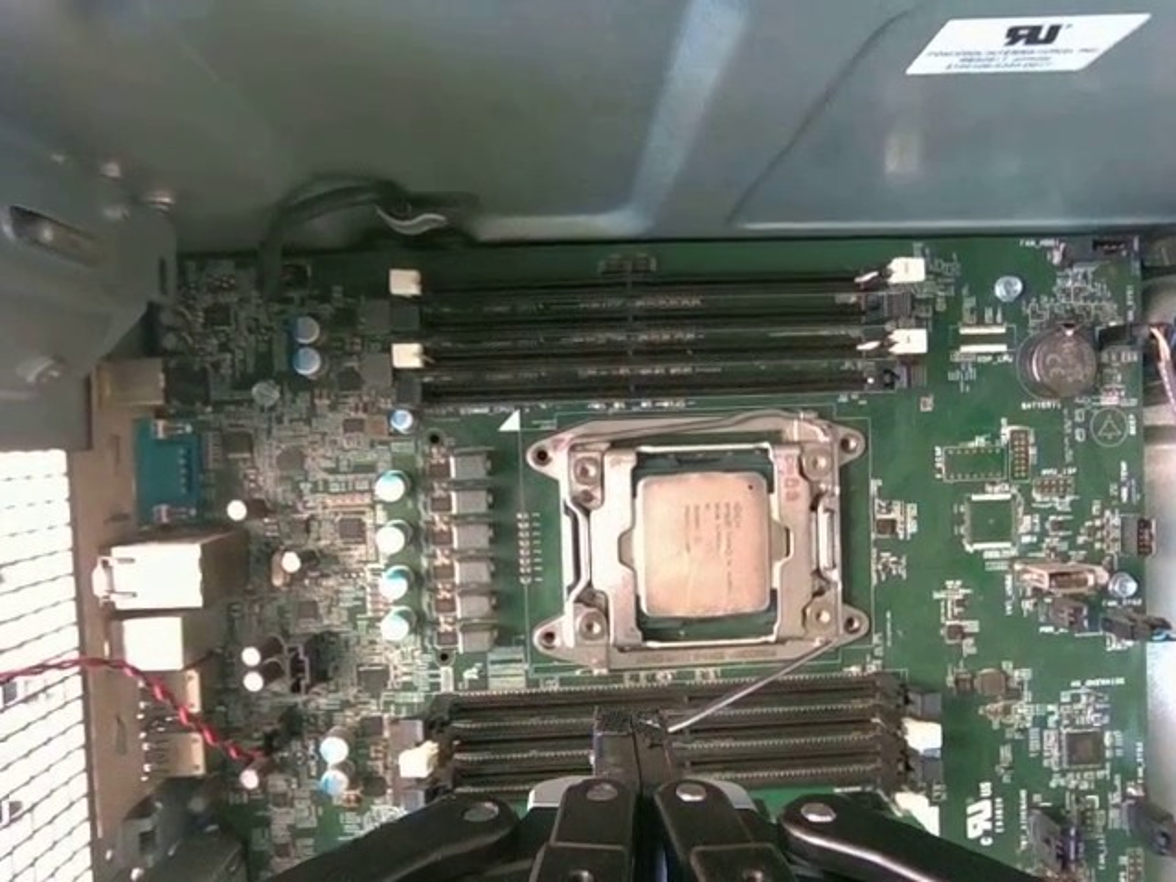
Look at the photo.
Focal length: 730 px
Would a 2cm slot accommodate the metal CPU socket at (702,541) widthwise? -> No.
